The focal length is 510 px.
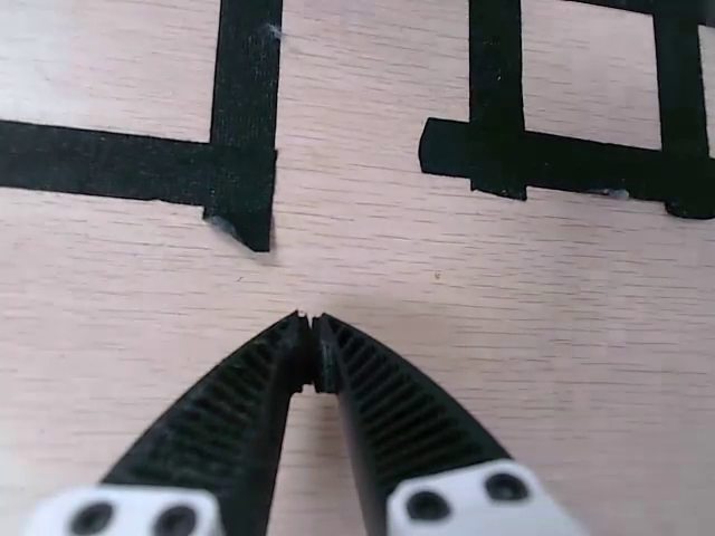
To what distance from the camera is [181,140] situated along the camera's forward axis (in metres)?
0.145

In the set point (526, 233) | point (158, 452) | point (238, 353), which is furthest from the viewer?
point (526, 233)

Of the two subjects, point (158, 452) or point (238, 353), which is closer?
point (158, 452)

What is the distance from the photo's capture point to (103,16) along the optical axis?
0.148m

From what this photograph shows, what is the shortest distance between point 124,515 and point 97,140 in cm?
10.5

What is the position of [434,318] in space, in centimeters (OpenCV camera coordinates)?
(2.4, 1.7, 14.8)

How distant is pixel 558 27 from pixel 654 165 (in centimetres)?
5.7

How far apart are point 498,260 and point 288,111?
0.078 m

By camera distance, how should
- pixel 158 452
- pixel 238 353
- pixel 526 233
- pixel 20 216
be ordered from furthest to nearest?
1. pixel 526 233
2. pixel 20 216
3. pixel 238 353
4. pixel 158 452

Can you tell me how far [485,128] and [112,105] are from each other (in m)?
0.111

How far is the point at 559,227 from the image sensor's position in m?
0.160

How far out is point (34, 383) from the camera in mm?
128

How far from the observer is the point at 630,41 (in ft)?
0.578

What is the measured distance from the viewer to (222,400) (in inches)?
3.85

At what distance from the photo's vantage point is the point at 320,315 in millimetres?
143

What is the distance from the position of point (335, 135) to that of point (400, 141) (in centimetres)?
2.0

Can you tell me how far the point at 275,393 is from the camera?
103 mm

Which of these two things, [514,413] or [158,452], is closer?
[158,452]

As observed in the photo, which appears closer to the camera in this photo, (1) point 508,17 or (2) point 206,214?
(2) point 206,214

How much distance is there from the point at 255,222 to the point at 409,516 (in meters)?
0.092

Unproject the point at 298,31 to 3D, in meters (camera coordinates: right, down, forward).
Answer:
(-0.016, -0.071, 0.157)

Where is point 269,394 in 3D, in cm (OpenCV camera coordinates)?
(-1.6, 2.6, 10.0)

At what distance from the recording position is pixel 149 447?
0.289 ft
